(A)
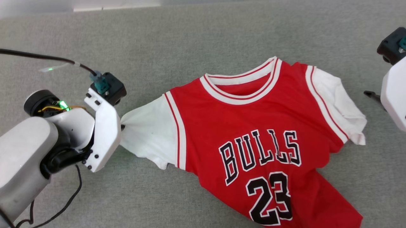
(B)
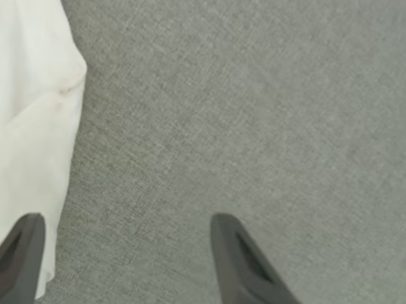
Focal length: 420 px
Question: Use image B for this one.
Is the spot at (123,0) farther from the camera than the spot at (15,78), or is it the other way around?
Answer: spot at (123,0)

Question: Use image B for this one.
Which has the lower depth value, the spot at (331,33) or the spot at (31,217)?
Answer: spot at (31,217)

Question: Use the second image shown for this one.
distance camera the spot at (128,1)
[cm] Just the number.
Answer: 19.1

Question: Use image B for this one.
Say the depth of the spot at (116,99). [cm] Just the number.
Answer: 18.8

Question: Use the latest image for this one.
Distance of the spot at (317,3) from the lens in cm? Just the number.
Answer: 24.3

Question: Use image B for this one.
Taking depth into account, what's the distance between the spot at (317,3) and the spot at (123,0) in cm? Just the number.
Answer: 10.9

